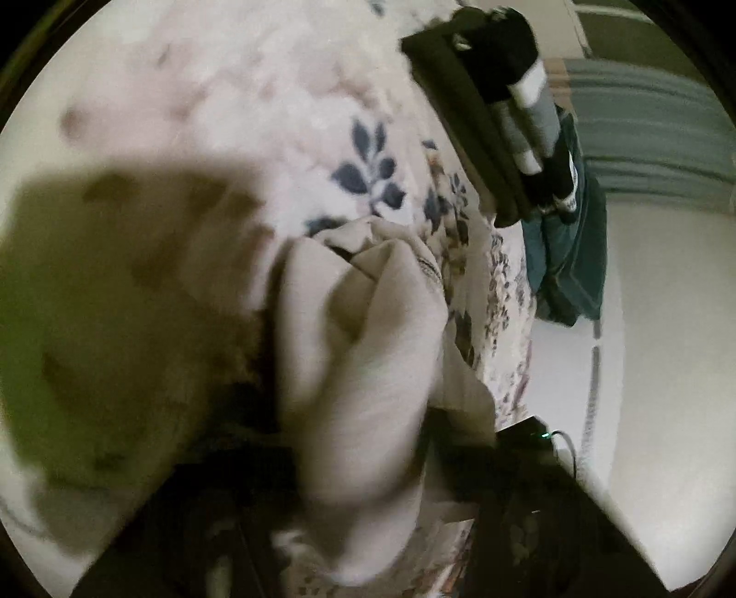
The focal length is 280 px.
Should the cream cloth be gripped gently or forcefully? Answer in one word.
Gently
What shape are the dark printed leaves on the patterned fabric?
They are small pointed ovals arranged along a stem.
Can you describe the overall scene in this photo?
A dark gripper is over a pale surface covered in a floral print, with a blurry piece of cream cloth in front of it. Dark folded fabrics lie near the far edge of the surface. A plain pale wall and a grey-green hanging fabric are in the background.
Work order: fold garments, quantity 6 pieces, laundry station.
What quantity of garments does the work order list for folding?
The work order lists 6 pieces.
I'm trying to figure out if the spot at pixel 514,163 or the spot at pixel 217,101 is closer to the camera. Which? Tell me briefly.
I'd say the spot at pixel 217,101.
what is distance of the point at pixel 363,368 to the camera
Tell me briefly.
The depth is 8.1 cm.
